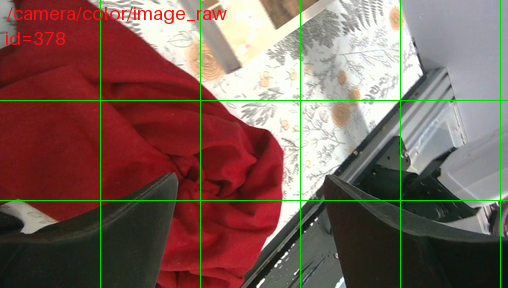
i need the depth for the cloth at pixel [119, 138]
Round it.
0.22 metres
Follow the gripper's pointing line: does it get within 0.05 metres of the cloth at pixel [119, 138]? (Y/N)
N
